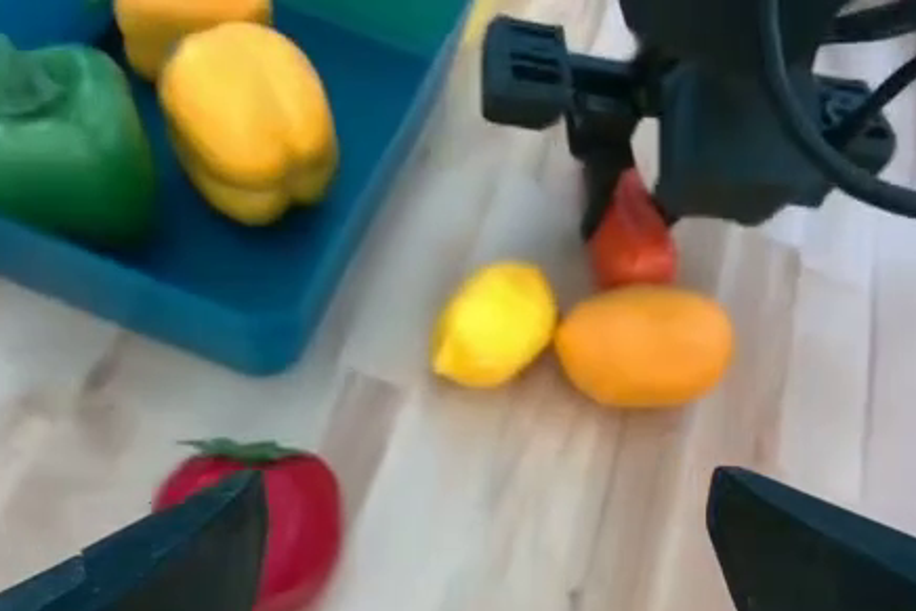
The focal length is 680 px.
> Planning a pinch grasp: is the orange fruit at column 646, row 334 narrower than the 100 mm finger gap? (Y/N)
Y.
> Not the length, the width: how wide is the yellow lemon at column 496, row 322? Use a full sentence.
To grasp the yellow lemon at column 496, row 322, the gripper must open about 43 mm.
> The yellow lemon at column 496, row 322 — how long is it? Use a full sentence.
At its longest, the yellow lemon at column 496, row 322 measures roughly 61 mm.
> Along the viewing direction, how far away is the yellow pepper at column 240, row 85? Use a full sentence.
Measured from the camera, the yellow pepper at column 240, row 85 is 285 mm away.
